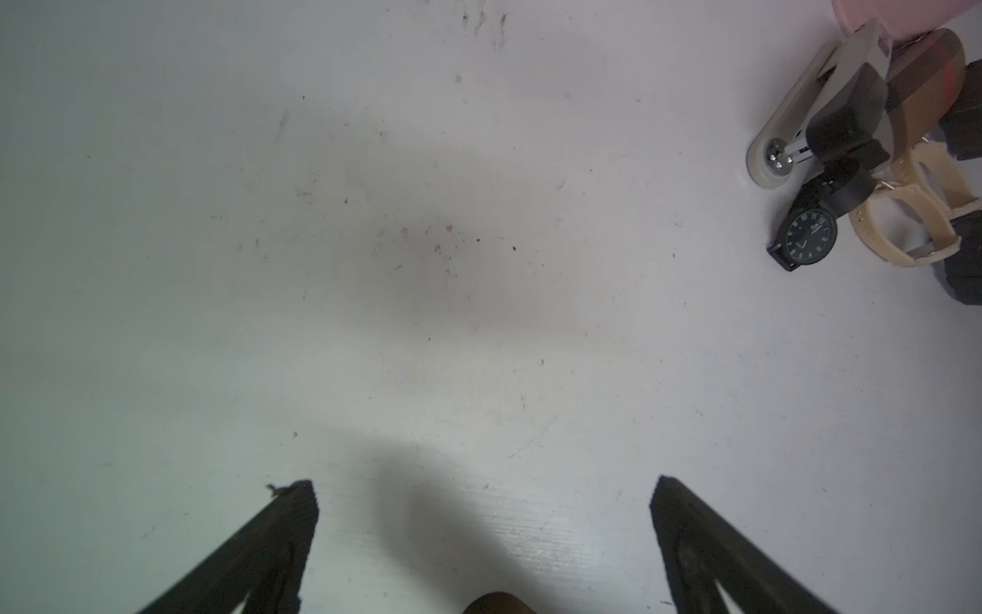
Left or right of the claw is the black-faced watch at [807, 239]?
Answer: Right.
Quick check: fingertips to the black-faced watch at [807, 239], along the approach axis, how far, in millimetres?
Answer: 189 mm.
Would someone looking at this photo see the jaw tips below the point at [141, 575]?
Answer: No.
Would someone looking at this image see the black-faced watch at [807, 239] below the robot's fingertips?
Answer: No.
